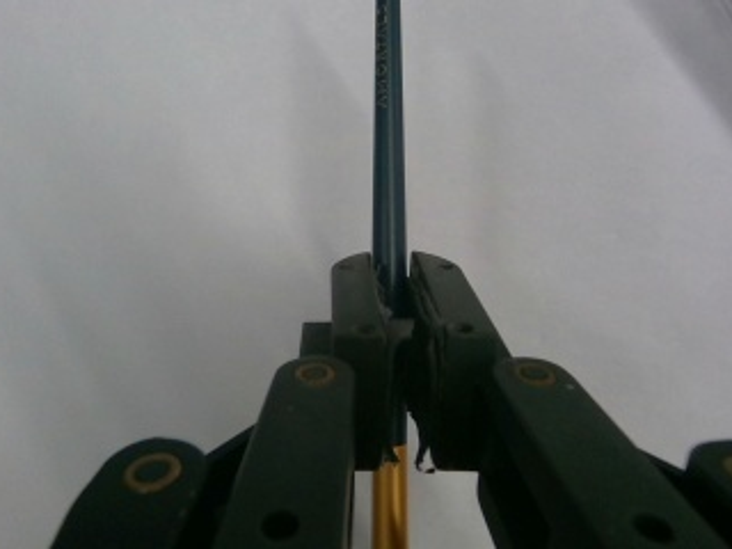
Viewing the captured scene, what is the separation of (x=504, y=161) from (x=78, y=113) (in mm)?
140

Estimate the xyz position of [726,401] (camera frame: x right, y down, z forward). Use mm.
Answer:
(105, 37, 148)

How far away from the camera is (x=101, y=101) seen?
0.528 feet

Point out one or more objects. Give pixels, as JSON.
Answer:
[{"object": "dark pencil", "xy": [390, 138]}]

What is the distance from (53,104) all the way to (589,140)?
0.175 m

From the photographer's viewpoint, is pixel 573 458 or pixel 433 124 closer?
pixel 573 458

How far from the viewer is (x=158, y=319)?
15.1cm

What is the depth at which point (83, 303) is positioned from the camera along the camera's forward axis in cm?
15.2

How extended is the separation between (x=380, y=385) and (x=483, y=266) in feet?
0.283

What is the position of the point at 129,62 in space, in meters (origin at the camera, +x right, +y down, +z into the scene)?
(-0.079, -0.071, 0.162)

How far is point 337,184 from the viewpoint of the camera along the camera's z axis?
157 mm

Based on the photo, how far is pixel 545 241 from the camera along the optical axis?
15.4 cm

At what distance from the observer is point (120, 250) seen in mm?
154

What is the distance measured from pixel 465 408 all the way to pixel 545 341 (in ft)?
0.273

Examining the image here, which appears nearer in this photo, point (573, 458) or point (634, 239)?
point (573, 458)

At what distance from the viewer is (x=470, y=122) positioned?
0.159 meters

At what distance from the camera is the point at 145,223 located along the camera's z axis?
6.12 inches
